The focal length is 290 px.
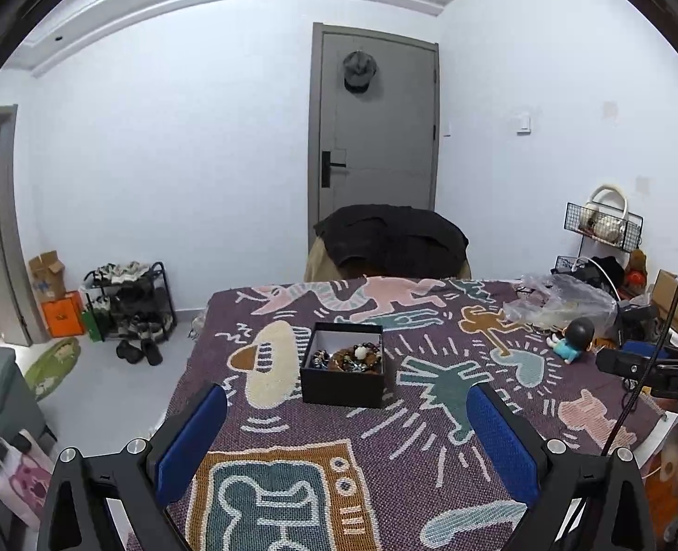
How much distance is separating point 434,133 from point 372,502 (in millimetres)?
2076

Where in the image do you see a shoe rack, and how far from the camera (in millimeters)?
[132, 297], 1557 millimeters

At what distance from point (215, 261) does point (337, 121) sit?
120.2cm

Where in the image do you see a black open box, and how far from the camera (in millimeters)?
(342, 382), 329 millimeters

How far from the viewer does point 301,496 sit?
219mm

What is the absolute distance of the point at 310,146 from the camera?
1668 mm

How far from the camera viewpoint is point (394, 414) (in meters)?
0.330

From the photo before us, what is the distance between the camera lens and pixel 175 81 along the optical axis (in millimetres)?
1319

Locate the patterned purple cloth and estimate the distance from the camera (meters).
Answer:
(436, 418), 0.319 meters

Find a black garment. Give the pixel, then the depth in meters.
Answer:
(391,244), 0.877 meters

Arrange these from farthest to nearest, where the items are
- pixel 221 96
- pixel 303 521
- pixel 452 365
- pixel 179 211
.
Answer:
1. pixel 179 211
2. pixel 221 96
3. pixel 452 365
4. pixel 303 521

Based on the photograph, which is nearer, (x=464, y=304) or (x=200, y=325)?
(x=200, y=325)

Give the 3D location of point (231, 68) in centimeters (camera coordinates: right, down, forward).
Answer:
(-67.9, -132.4, 137.8)

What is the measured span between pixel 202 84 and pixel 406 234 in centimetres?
161.4

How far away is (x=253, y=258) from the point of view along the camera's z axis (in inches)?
73.21

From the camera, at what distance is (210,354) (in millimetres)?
428

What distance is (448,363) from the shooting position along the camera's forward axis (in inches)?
16.74

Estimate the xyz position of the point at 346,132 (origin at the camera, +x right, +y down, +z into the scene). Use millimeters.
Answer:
(40, -912, 1672)

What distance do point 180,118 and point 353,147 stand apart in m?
1.150

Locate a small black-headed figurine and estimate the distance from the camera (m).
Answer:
(574, 337), 0.383 m

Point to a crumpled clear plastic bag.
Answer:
[557,302]

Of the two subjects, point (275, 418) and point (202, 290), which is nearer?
point (275, 418)

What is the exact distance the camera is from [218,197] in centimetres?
166.9
